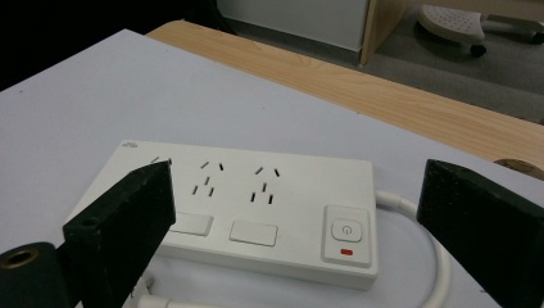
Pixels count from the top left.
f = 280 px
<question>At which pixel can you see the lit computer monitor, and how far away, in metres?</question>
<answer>Not in view.</answer>
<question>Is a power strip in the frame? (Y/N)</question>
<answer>Y.</answer>
